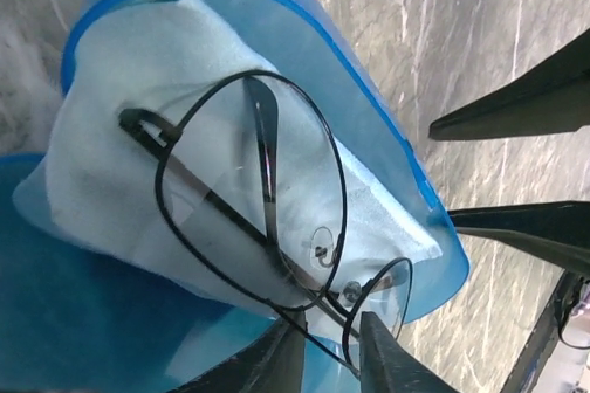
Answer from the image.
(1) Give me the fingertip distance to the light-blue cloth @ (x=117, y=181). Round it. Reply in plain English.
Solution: The gap from the gripper tips to the light-blue cloth @ (x=117, y=181) is around 8 cm.
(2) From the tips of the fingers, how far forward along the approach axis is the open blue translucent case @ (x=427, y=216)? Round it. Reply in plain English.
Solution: Along the gripper's pointing direction, the open blue translucent case @ (x=427, y=216) lies ahead of the fingertips by 3 cm.
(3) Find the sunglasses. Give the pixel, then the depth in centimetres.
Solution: (x=265, y=158), 11 cm
